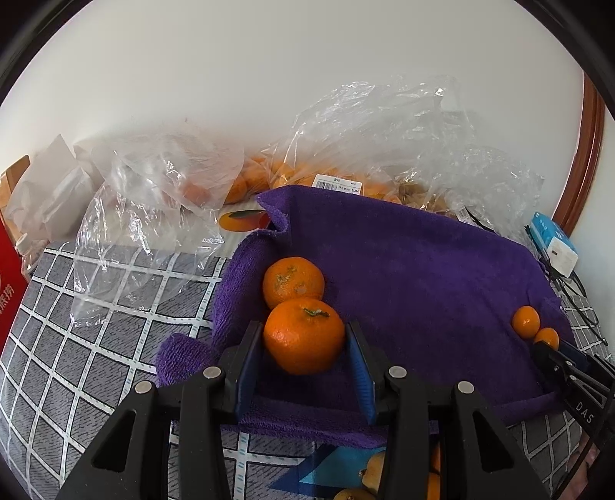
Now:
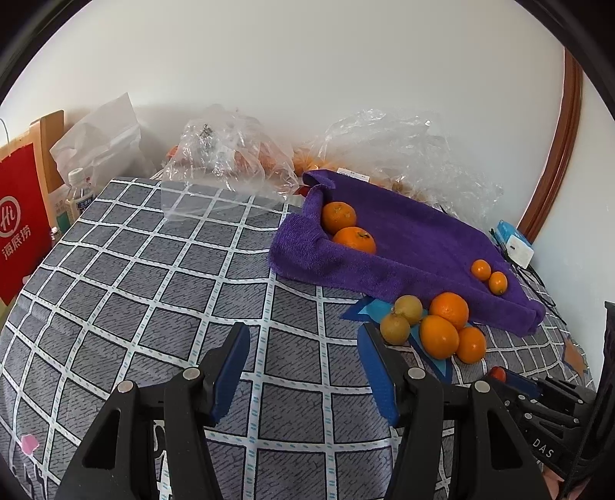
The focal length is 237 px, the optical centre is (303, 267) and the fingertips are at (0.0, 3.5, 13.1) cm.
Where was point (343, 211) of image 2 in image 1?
[294, 283]
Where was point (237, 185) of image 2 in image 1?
[161, 236]
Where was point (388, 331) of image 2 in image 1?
out of view
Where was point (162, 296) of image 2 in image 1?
[72, 431]
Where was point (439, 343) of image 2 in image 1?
out of view
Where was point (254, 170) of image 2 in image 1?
[180, 209]
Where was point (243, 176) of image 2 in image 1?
[171, 219]
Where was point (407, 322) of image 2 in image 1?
out of view
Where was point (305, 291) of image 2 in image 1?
[221, 443]
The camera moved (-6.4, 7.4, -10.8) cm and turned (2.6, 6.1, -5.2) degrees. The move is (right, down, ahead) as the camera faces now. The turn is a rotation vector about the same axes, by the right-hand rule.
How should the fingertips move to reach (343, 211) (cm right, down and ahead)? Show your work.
Match in image 1: (294, 283)
Lens distortion: small
Without the rotation = (294, 283) rotated by (-2.6, -6.1, 5.2) degrees = (267, 292)
Disparity in y = 292 − 211 = 81 px
Pixels from centre = 292 − 267 = 25 px
Depth = (focal length × move down − pixels from centre × move ahead) / disparity = (237 × 7.4 − 25 × (-10.8)) / 81 = (1753.8 − (-270)) / 81 = 2023.8 / 81 = 25.0 cm
Right of the camera ≈ 4.3 cm
Down from the camera ≈ -6.0 cm
From the fingertips = (right, down, depth) − fingertips = (4.3, -6.0, 25.0) − (0.0, 3.5, 13.1) = (4.3, -9.5, 11.9) cm
Is that point where the fingertips would close? no
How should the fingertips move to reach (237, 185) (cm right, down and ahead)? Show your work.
Match in image 1: (161, 236)
Lens distortion: too large to triangulate
Depth by eye ≈ 27.5 cm
Right of the camera ≈ -8.3 cm
Down from the camera ≈ -10.2 cm
From the fingertips = (right, down, depth) − fingertips = (-8.3, -10.2, 27.5) − (0.0, 3.5, 13.1) = (-8.3, -13.7, 14.4) cm
Is that point where the fingertips would close? no
